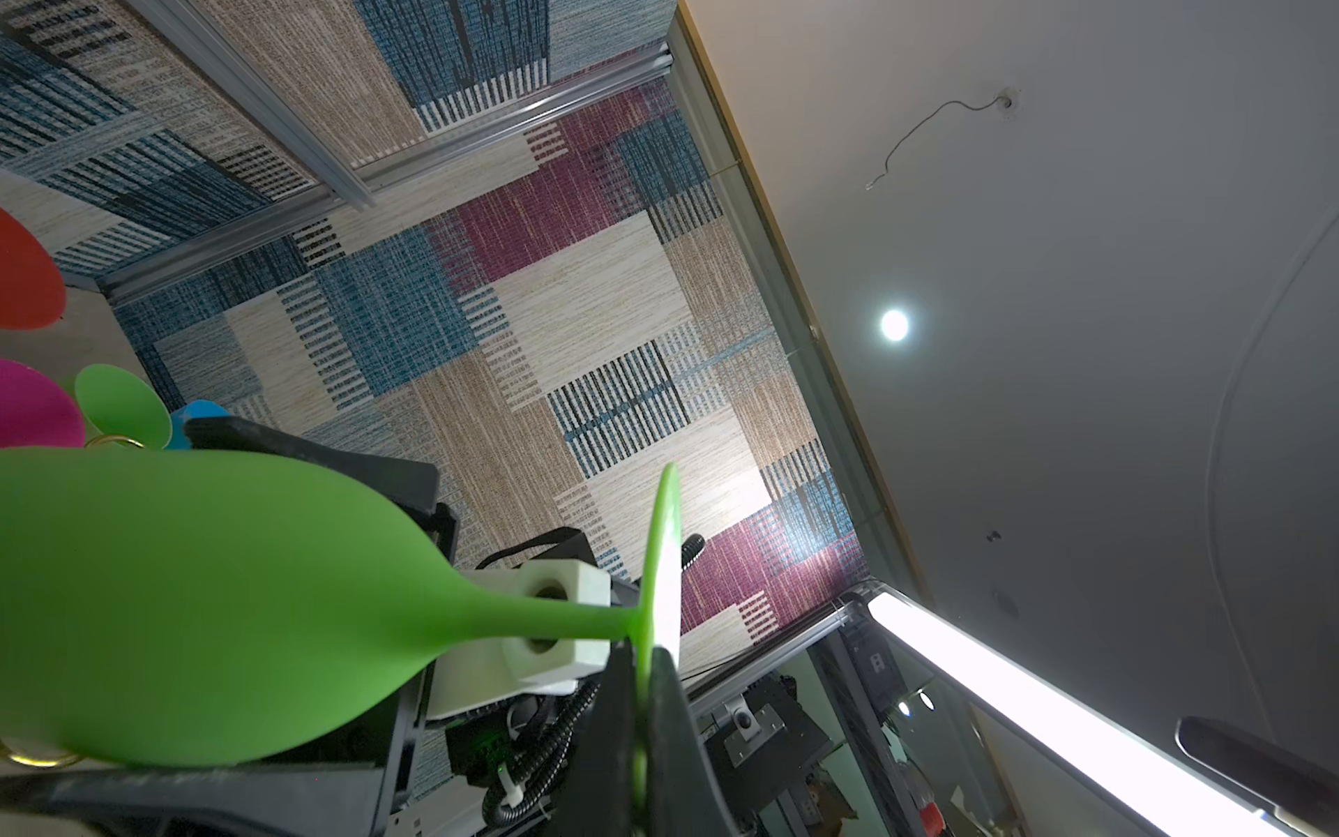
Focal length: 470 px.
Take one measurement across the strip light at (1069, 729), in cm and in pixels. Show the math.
Real span ≈ 6.6 cm
Edge pixels: (1055, 753), (1084, 705)
Span in pixels = √((1084 − 1055)² + (753 − 705)²) = 56 px
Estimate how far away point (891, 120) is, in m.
1.708
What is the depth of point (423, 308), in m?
0.794
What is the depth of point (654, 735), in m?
0.069
